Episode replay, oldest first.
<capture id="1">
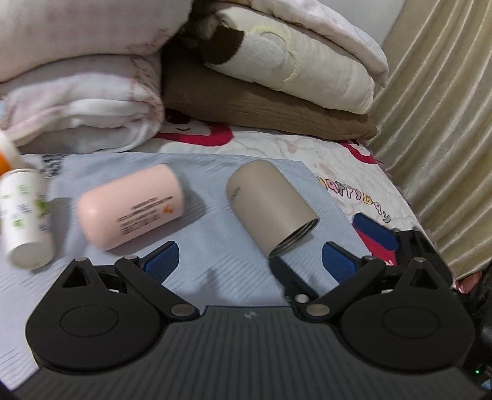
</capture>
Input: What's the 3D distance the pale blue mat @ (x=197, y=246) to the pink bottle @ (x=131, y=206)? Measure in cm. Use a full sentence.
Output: A string stretched from the pale blue mat @ (x=197, y=246) to the pink bottle @ (x=131, y=206) would measure 9.0 cm.
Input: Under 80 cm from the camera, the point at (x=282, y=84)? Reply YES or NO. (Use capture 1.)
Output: YES.
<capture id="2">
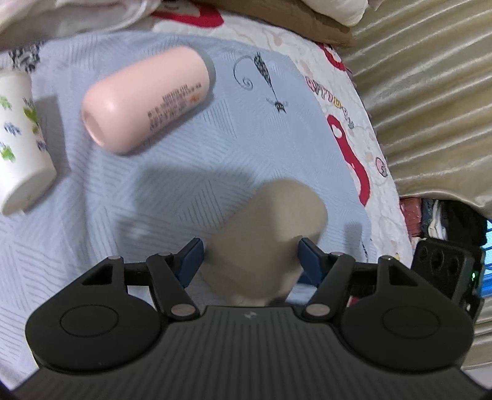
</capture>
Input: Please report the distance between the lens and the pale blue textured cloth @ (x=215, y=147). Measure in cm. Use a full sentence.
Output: As far as I can tell, the pale blue textured cloth @ (x=215, y=147) is 23.4 cm from the camera.
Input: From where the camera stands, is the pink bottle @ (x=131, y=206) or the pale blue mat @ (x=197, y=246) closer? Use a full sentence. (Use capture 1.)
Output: Measured from the camera, the closer of the pink bottle @ (x=131, y=206) and the pale blue mat @ (x=197, y=246) is the pink bottle.
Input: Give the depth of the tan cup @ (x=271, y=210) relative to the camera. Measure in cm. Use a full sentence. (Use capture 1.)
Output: The tan cup @ (x=271, y=210) lies at roughly 24.1 cm from the camera.
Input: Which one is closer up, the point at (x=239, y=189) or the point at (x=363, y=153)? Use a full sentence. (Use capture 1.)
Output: Between the point at (x=239, y=189) and the point at (x=363, y=153), the one closer to the camera is the point at (x=239, y=189).
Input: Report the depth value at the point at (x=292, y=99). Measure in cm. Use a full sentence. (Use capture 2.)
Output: The z-distance from the camera to the point at (x=292, y=99) is 35.6 cm.
